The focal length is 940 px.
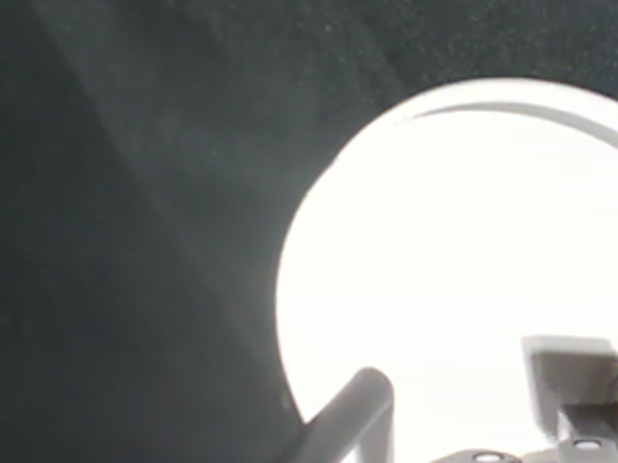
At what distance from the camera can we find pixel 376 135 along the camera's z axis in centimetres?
23.8

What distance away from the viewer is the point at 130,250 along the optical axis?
1.083 ft

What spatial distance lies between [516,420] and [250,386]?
11.4 cm

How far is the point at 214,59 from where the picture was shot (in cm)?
28.2

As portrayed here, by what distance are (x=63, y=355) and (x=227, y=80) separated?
14.3 cm

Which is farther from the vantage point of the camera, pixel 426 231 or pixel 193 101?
pixel 193 101

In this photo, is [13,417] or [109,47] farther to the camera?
[13,417]

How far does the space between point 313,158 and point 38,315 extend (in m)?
0.148

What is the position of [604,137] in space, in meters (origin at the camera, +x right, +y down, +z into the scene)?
(0.066, -0.021, 0.205)

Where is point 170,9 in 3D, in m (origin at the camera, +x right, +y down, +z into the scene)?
(-0.040, -0.065, 0.283)

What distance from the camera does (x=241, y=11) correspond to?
0.270 metres

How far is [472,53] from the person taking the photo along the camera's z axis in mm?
235

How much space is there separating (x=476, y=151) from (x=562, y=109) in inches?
0.87

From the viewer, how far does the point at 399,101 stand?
252mm

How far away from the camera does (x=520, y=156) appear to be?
8.36 inches

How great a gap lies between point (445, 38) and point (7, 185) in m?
0.184

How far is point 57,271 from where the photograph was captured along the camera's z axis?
355 millimetres

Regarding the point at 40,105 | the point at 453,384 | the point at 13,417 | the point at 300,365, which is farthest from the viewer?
the point at 13,417

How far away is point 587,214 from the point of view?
20.7 centimetres

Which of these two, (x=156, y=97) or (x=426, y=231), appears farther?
(x=156, y=97)

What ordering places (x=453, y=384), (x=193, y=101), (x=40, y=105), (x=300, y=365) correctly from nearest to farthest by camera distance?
(x=453, y=384)
(x=300, y=365)
(x=193, y=101)
(x=40, y=105)

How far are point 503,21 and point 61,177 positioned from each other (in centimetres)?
17.3

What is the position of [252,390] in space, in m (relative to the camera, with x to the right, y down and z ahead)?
(-0.018, 0.053, 0.322)
